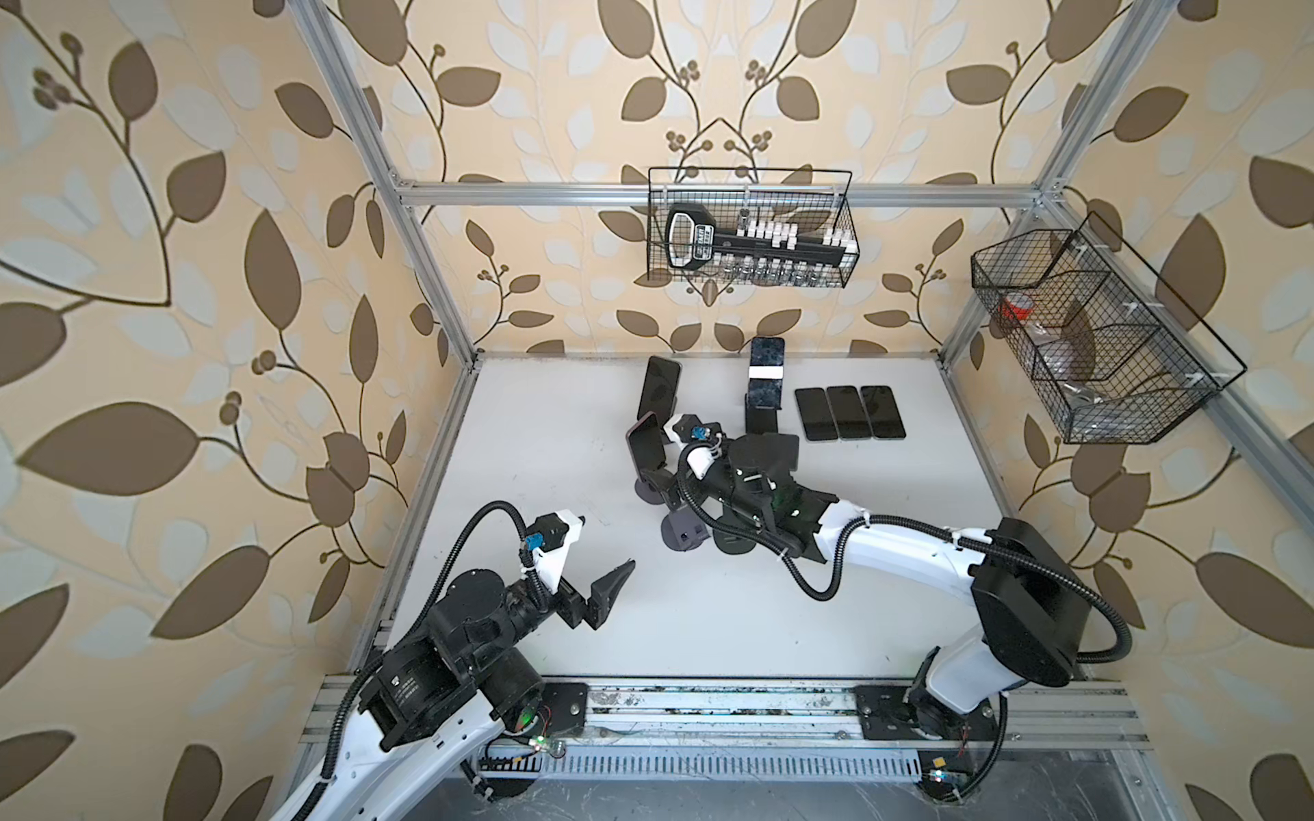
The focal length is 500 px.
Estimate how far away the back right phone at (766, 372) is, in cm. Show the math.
Real size ≈ 15.4 cm
Opposite edges: (764, 410), (769, 335)
Apparent size = √((769 - 764)² + (410 - 335)²) = 75 px
Distance = focal length × real size / apparent size = 500 × 15.4 / 75 = 102.7 cm
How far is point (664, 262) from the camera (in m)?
0.92
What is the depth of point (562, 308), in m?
1.16
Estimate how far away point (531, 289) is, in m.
1.12
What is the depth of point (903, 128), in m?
0.86
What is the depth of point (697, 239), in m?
0.86
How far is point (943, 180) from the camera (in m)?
0.92
